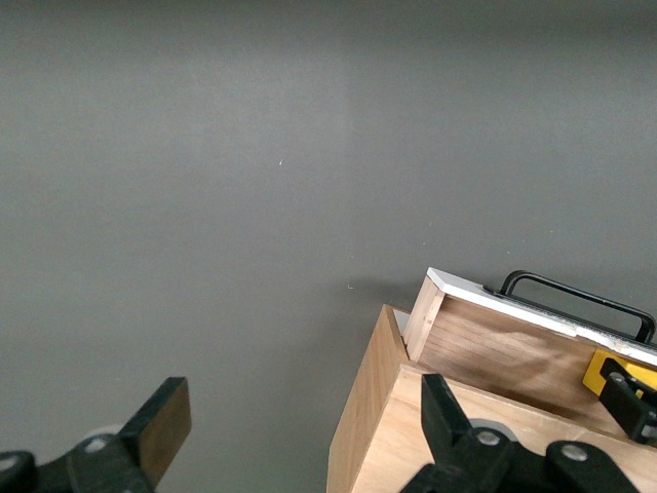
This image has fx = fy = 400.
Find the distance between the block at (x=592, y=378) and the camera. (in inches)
about 17.9 inches

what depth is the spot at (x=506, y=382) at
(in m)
about 0.468 metres

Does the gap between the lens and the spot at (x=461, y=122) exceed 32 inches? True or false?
false

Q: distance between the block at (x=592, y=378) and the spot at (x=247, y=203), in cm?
about 48.7 centimetres

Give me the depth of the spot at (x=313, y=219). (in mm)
about 571 millimetres

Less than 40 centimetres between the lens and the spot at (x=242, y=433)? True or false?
false

